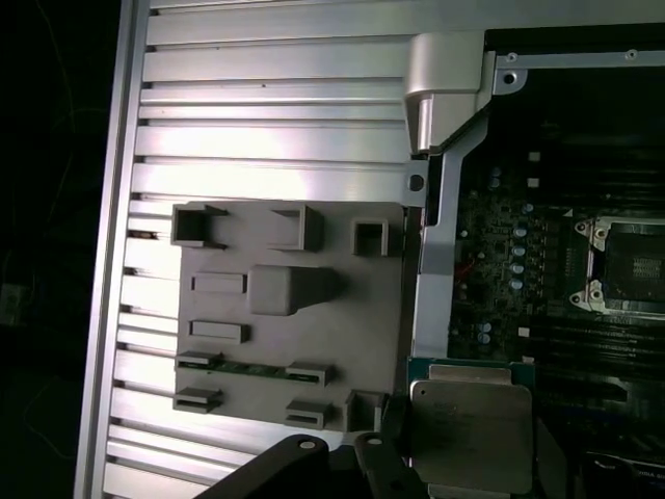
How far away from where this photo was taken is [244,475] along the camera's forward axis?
8.2 cm

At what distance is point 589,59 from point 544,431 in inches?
6.24

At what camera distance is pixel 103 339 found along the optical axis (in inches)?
15.04

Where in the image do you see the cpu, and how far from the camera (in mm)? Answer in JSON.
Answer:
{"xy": [473, 431], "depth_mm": 119}

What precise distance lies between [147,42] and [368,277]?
0.305 metres

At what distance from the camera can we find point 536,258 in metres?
0.293

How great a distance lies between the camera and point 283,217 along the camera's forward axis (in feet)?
1.130

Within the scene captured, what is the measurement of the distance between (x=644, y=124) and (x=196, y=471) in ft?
1.382

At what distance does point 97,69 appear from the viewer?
142.7 cm

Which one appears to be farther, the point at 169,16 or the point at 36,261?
the point at 36,261

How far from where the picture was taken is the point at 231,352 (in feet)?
1.155

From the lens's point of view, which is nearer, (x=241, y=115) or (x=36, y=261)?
(x=241, y=115)

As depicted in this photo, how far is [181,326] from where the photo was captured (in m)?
0.362

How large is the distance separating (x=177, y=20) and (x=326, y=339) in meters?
0.323

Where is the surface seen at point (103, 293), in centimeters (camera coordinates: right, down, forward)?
(-21.3, 3.4, 38.2)

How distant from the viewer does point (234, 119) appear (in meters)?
0.364

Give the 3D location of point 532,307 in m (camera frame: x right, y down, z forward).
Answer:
(0.144, 0.036, 0.293)

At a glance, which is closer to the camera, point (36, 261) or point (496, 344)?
point (496, 344)
